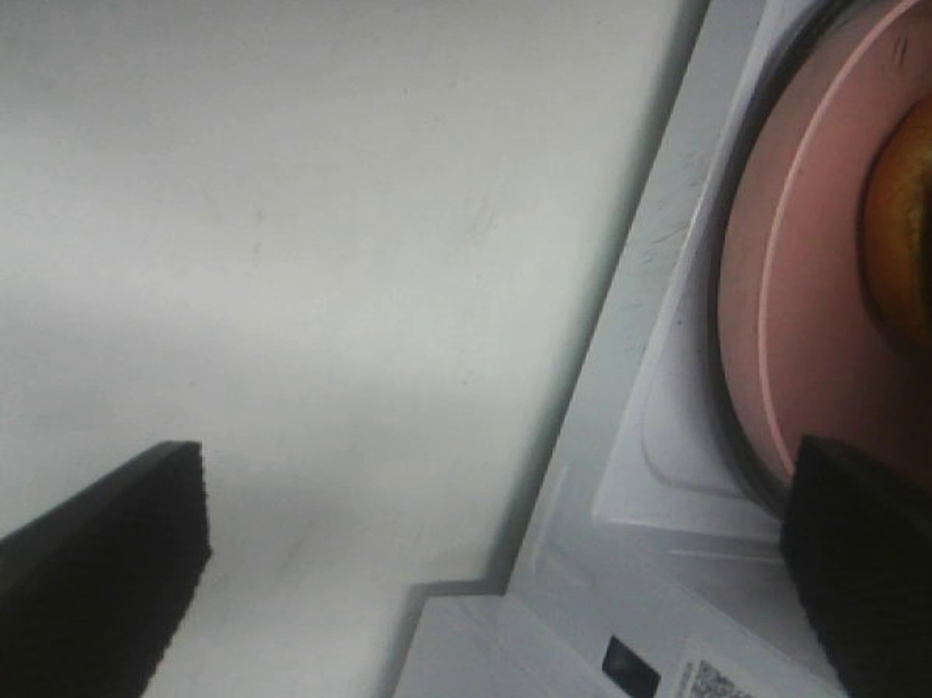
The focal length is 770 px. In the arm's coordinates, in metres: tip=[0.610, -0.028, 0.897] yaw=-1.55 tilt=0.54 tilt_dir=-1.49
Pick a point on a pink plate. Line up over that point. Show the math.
Pink plate: pixel (811, 364)
Going straight down, the gripper lands at: (245, 263)
Error right in the image: about 0.203 m
Error up in the image: about -0.057 m
Image right, in the arm's axes = (cos(yaw), sin(yaw)) = (cos(-1.55), sin(-1.55)) = (0.021, -1.000)
Image up, in the arm's axes = (-sin(yaw), cos(yaw)) = (1.000, 0.021)
Move = error right * image right + error up * image up = 0.203 * (0.021, -1.000) + (-0.057) * (1.000, 0.021) = (-0.053, -0.204) m
Target = tip + move = (0.610, -0.028) + (-0.053, -0.204) = (0.557, -0.232) m
Length of the move = sqrt((-0.053)^2 + (-0.204)^2) = 0.211 m
Lined up to begin with (within 0.02 m)? 0.211 >= 0.02, so no
